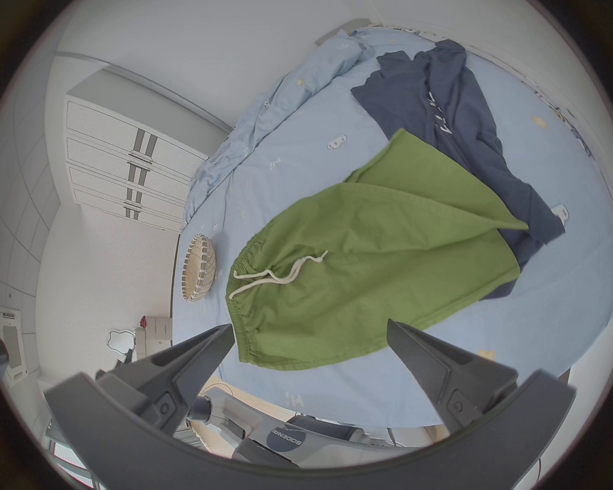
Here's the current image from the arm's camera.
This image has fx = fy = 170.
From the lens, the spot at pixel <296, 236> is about 26 centimetres away.
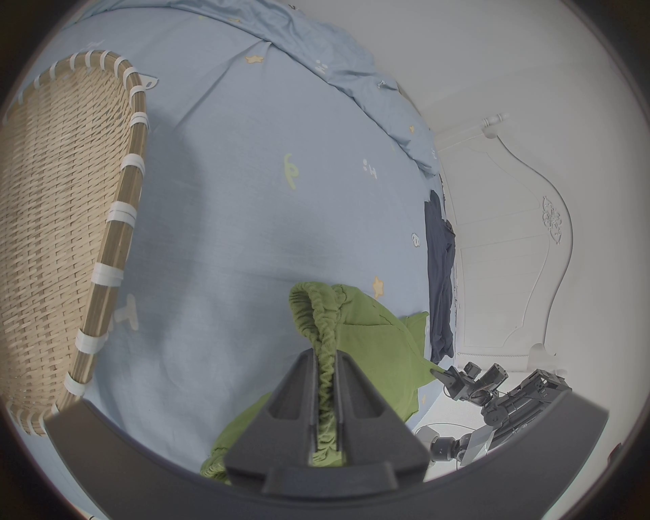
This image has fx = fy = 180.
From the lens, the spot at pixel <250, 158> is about 17 centimetres away.
